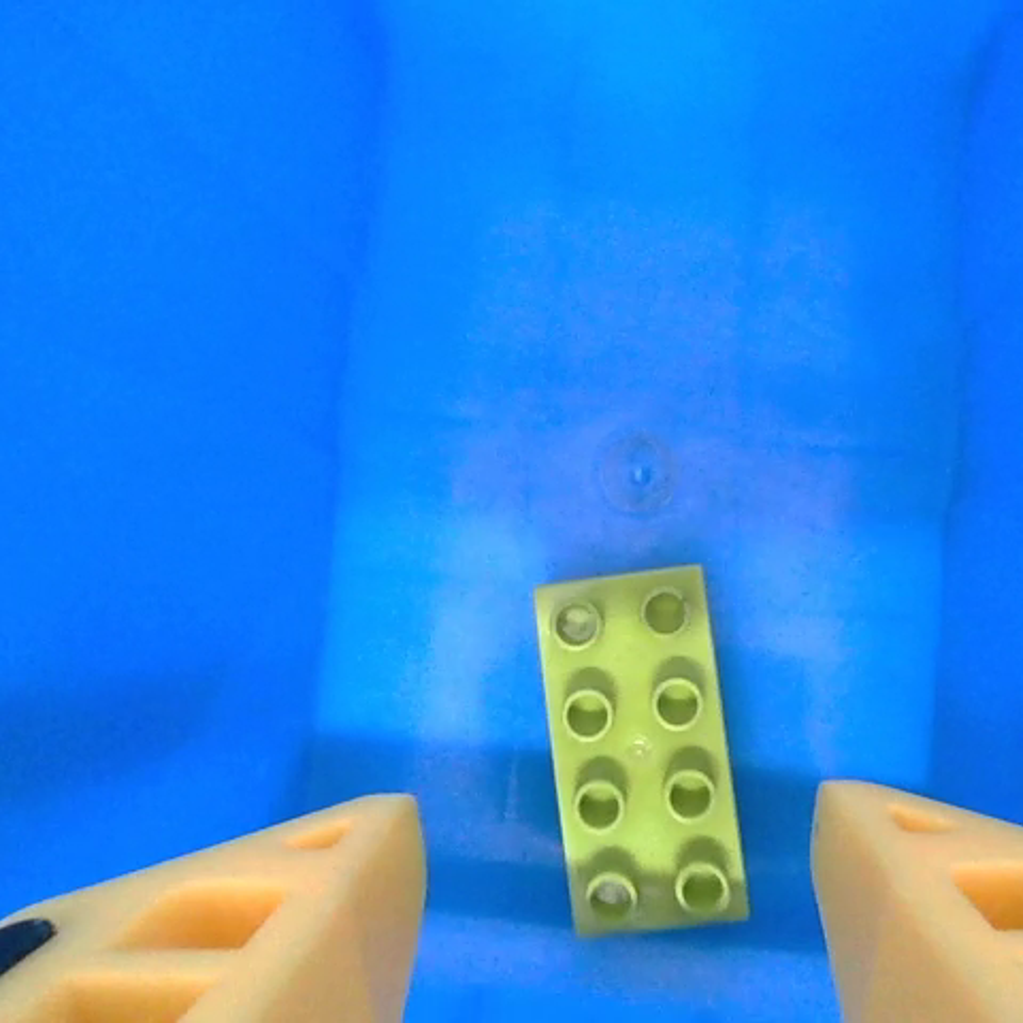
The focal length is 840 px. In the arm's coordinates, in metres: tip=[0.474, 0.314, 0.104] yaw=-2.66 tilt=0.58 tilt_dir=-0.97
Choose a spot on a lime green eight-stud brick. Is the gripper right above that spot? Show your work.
Lime green eight-stud brick: at (636, 753)
Going straight down, the gripper lands at: (640, 754)
Error right in the image ≈ 0.000 m
Error up in the image ≈ 0.000 m
Image right, in the arm's axes = (cos(yaw), sin(yaw)) = (cos(-2.66), sin(-2.66)) = (-0.886, -0.463)
Image up, in the arm's axes = (-sin(yaw), cos(yaw)) = (0.463, -0.886)
Move = error right · image right + error up · image up = 0.000 · (-0.886, -0.463) + 0.000 · (0.463, -0.886) = (0.000, 0.000) m
Goal = tip + move = (0.474, 0.314) + (0.000, 0.000) = (0.474, 0.314) m
Distance to move = √(0.000² + 0.000²) = 0.000 m
Lined up (within 0.02 m)? 0.000 < 0.02, so yes
